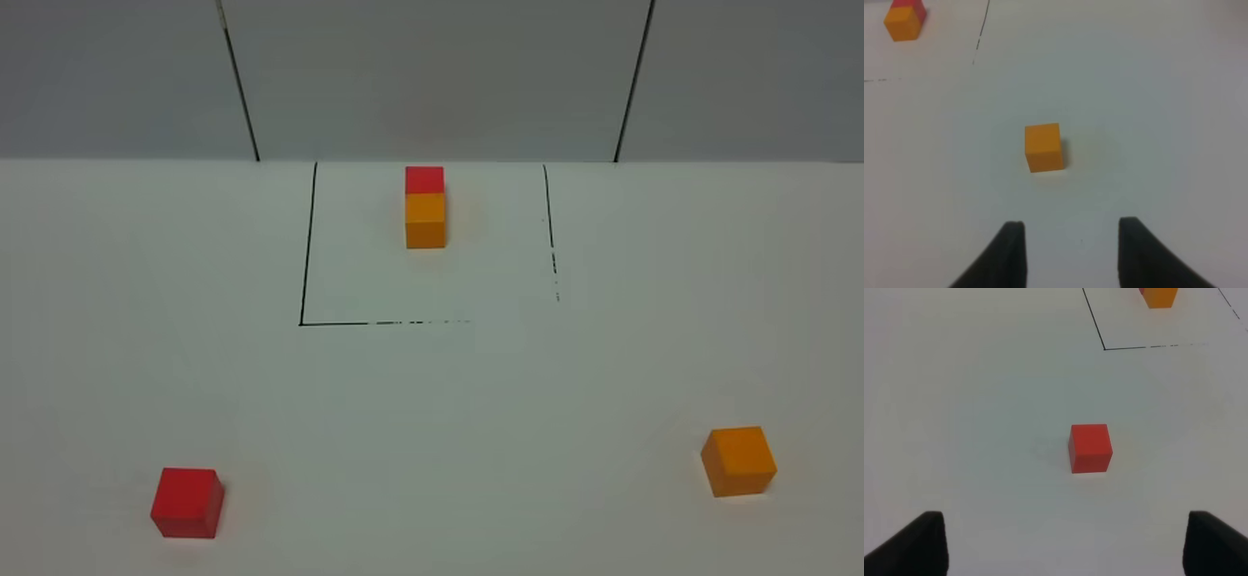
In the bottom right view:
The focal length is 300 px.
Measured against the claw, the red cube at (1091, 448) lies right.
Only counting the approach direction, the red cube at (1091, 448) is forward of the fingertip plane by 21.1 cm.
